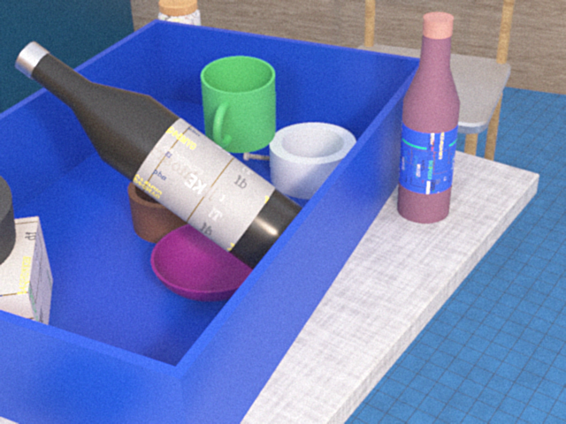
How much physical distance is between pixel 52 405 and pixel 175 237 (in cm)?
25.5

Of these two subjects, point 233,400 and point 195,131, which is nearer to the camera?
point 233,400

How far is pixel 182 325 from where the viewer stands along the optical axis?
790 mm

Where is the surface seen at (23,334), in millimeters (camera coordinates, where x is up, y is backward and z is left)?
(-92, -621, 196)

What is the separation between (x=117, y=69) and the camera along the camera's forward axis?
1089 millimetres

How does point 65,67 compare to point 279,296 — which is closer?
point 279,296

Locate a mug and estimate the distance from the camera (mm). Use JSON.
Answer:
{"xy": [239, 111], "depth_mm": 940}

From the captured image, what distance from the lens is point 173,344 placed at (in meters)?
0.767

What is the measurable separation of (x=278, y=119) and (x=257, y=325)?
52.2 centimetres

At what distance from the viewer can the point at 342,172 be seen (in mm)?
795

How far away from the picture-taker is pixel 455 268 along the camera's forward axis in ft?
2.815

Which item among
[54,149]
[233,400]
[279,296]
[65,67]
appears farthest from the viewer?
[54,149]

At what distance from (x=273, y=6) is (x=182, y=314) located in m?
2.777

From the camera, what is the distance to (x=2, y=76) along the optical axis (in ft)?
9.752

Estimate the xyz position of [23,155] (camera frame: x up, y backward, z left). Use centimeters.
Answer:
(6.5, -95.7, 30.2)

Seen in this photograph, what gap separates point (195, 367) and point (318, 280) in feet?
0.784

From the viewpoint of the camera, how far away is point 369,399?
1.848 metres

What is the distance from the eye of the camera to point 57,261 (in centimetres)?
88.1
